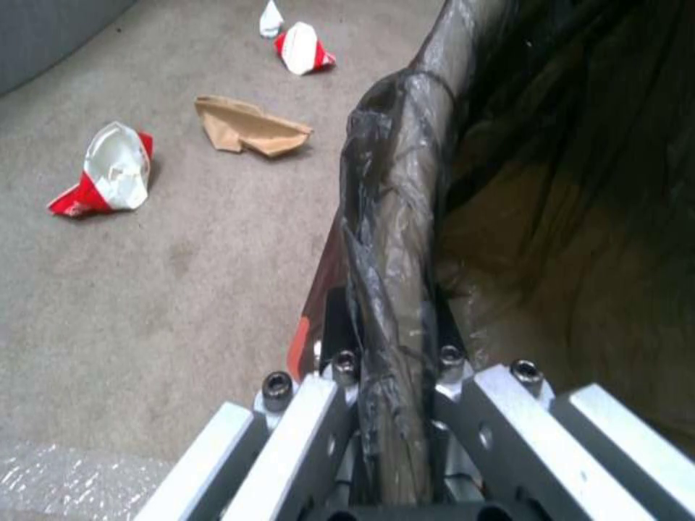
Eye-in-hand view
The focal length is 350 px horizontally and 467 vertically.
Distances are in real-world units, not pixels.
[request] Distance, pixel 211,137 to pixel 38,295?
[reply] about 32.8 cm
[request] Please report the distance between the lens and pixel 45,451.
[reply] about 32.2 cm
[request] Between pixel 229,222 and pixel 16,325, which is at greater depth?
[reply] pixel 229,222
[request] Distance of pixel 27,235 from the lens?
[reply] about 46.2 cm
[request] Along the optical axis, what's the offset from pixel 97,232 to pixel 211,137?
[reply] about 15.8 cm
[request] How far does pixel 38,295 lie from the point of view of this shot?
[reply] about 41.0 cm
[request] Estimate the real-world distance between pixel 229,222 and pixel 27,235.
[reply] about 25.2 cm
